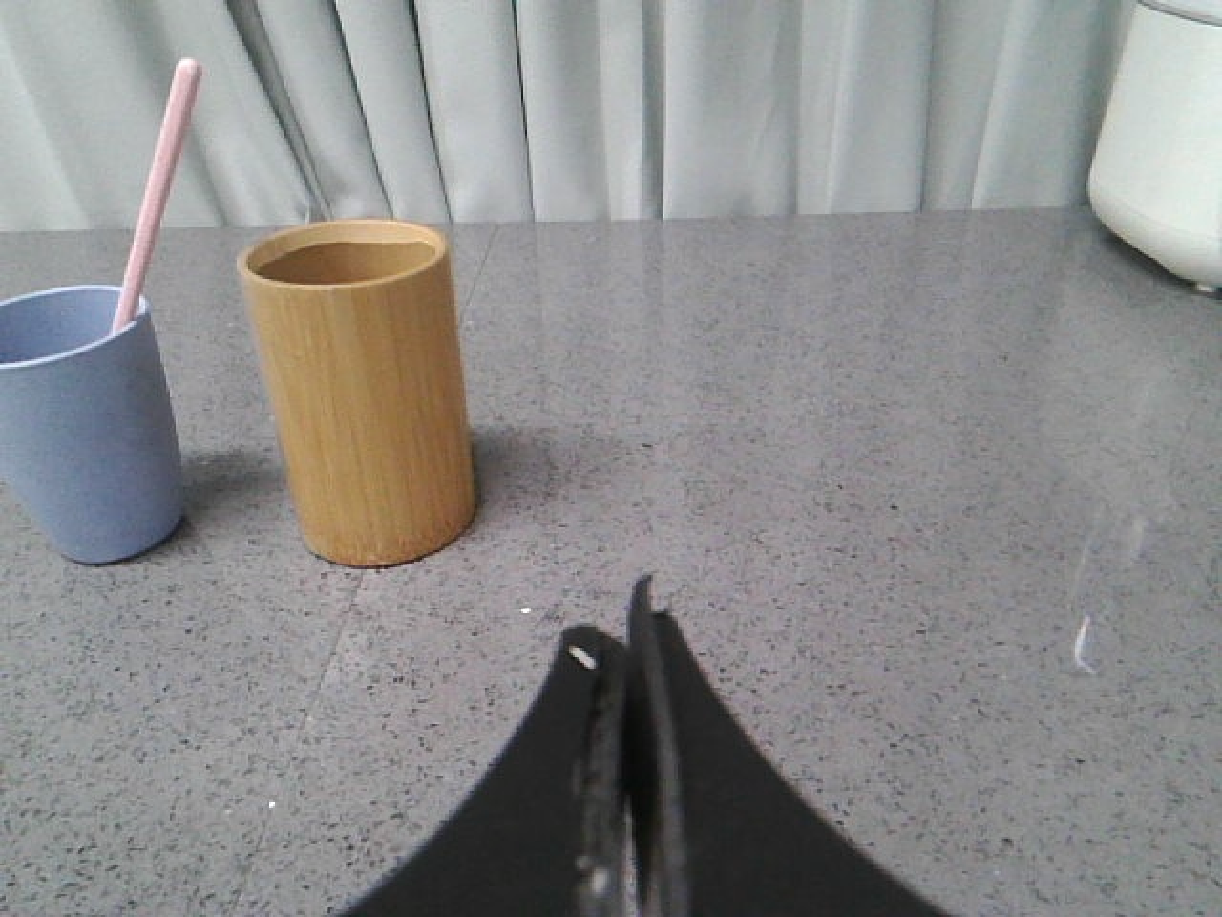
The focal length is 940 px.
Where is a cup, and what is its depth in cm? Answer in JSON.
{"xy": [84, 421], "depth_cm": 37.6}
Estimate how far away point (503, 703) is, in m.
0.342
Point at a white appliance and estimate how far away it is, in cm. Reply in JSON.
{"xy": [1165, 134], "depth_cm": 60.7}
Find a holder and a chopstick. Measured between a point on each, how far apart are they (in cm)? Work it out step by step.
Holder: at (361, 392), depth ≈ 36.5 cm
Chopstick: at (157, 186), depth ≈ 35.9 cm
Difference in the image plane ≈ 10.8 cm
Depth difference = 36.5 − 35.9 = 0.6 cm
Distance = √(difference in the image plane² + depth difference²) = √(10.8² + 0.6²) = 10.8 cm
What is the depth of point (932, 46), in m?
0.725
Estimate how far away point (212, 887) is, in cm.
28.5
